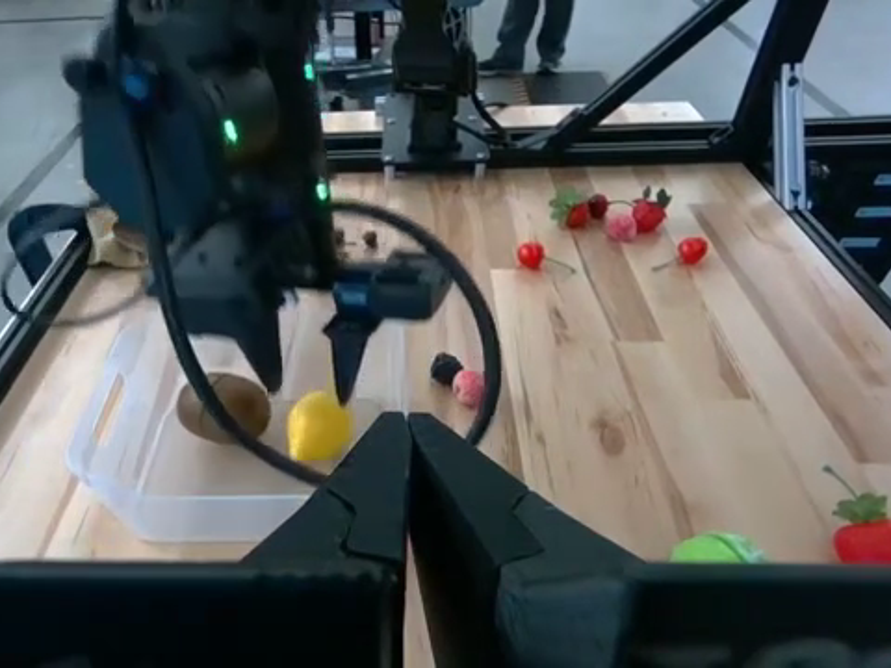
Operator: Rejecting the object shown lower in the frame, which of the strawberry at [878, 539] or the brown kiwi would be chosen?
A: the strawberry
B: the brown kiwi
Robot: B
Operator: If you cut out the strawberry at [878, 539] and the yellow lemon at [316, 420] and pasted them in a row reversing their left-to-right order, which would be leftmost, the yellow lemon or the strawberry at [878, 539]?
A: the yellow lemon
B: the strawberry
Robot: B
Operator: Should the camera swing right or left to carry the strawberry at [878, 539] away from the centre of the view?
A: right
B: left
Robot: B
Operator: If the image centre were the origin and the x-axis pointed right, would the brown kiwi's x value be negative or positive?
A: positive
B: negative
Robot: B
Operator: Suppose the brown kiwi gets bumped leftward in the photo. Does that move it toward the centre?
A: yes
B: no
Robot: B
